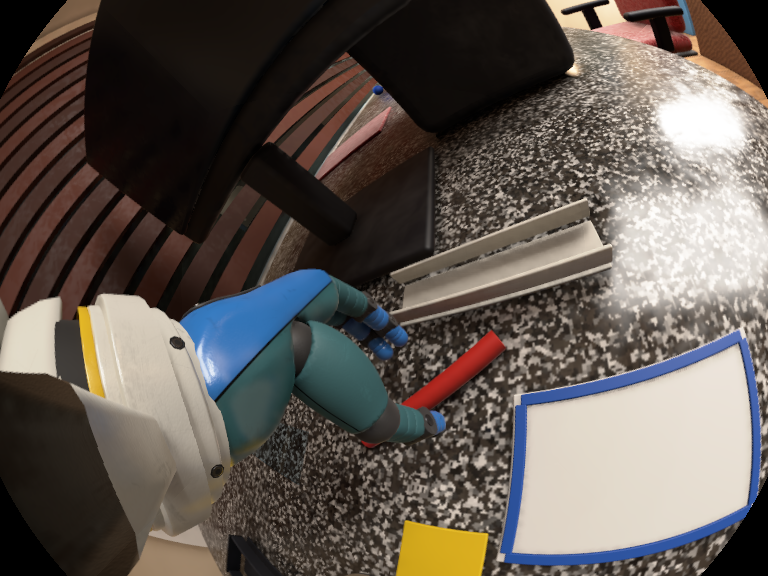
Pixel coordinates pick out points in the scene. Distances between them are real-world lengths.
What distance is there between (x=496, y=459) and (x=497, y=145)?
14.34 inches

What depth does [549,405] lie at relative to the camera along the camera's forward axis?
0.416 ft

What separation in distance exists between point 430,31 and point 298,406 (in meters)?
0.593

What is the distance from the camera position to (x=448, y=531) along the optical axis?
116 millimetres

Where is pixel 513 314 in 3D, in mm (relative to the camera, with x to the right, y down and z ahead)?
(100, 20, 181)

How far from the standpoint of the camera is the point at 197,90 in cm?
18.7

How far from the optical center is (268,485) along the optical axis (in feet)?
0.857

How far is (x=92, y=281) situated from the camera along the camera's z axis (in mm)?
351

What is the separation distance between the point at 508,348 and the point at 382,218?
26.6 cm

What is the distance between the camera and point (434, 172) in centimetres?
35.9

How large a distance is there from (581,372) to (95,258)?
909mm

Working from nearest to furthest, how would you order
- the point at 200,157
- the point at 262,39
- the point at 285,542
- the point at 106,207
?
the point at 262,39
the point at 285,542
the point at 200,157
the point at 106,207

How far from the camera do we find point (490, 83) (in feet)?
1.030

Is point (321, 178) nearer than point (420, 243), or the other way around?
point (420, 243)

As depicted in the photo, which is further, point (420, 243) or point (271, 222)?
point (271, 222)

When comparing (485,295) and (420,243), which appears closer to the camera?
(485,295)

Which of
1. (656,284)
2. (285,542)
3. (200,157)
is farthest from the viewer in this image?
(200,157)

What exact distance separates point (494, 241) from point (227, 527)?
623 mm

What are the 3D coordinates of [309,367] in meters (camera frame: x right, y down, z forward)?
(-0.024, 0.026, 0.078)

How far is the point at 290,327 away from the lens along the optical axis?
0.079m

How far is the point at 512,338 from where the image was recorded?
0.565ft

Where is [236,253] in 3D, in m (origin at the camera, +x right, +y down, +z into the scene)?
(-0.462, -0.108, 0.713)

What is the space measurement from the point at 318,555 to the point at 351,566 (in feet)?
0.165
